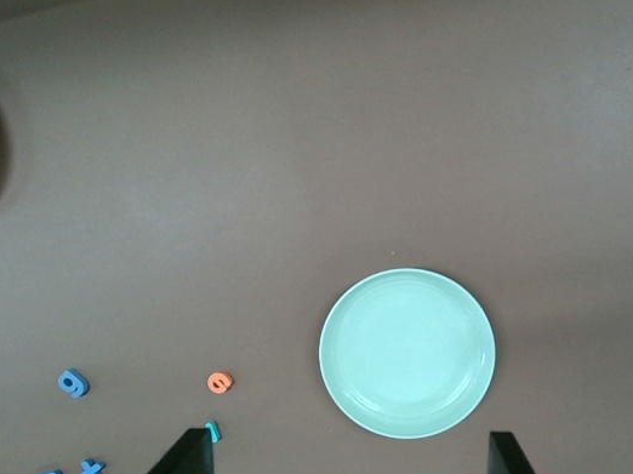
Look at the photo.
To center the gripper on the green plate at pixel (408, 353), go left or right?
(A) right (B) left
A

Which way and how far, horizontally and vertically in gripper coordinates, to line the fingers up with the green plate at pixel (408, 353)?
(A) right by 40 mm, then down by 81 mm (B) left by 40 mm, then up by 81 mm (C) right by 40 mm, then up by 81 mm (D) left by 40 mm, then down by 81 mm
A

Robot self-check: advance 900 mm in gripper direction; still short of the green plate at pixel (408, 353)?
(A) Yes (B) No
B

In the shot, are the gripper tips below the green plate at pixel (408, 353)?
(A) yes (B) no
A

